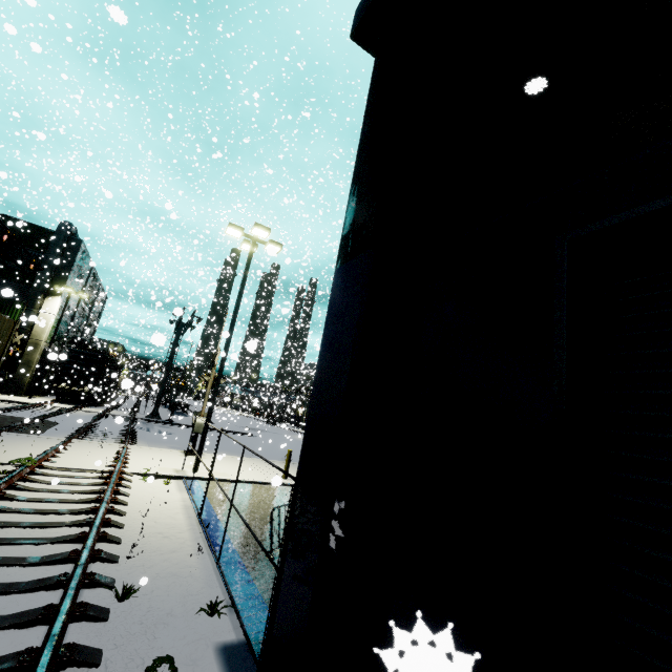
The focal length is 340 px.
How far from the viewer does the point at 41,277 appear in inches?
1142

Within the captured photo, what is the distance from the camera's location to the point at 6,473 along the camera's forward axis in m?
8.58

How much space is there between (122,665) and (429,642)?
3.25 metres

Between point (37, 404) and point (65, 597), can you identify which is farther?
point (37, 404)

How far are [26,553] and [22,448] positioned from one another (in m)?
8.51

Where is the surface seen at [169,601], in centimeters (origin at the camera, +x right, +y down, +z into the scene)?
(-241, 383, 486)

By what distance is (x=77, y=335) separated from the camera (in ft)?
138

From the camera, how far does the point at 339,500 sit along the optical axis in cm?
357

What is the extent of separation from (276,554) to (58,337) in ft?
128

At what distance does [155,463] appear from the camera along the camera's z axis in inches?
503

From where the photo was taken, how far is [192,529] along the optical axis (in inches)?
298

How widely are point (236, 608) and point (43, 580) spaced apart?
260 cm

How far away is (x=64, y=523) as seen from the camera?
641 cm

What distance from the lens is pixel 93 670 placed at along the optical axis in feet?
11.0

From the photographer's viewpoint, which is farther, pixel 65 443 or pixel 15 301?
pixel 15 301

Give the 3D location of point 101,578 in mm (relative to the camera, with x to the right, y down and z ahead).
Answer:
(-3342, 3447, 4785)

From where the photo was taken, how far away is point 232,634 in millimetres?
4383

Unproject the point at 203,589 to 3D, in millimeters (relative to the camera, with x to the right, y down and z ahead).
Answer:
(-2092, 3995, 5293)

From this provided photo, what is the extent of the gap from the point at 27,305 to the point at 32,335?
276 centimetres

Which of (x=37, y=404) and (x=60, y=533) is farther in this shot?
(x=37, y=404)

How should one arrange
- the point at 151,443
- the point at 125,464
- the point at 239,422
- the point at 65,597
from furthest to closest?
the point at 239,422 → the point at 151,443 → the point at 125,464 → the point at 65,597

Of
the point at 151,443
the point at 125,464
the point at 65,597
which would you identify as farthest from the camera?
the point at 151,443

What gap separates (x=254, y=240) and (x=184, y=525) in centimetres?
1100
